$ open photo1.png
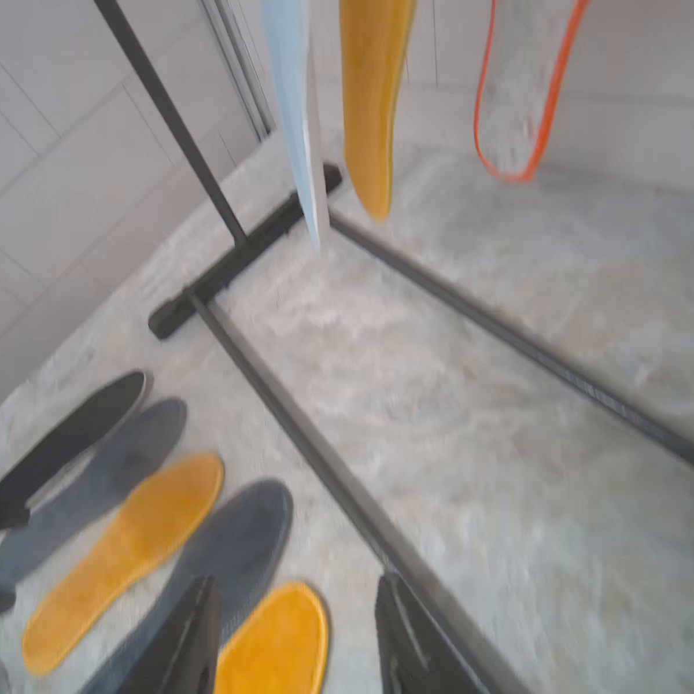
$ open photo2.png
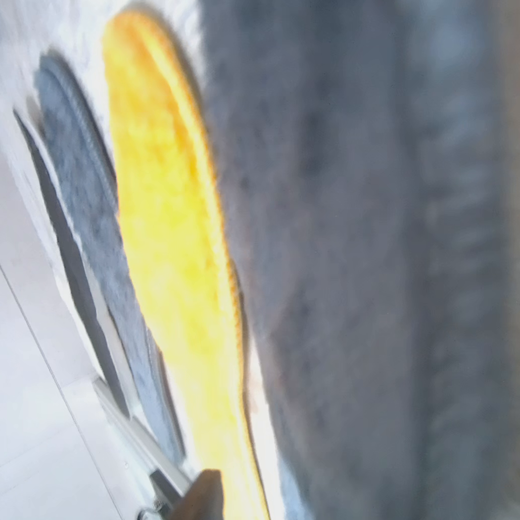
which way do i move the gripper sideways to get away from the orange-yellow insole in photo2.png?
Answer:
right
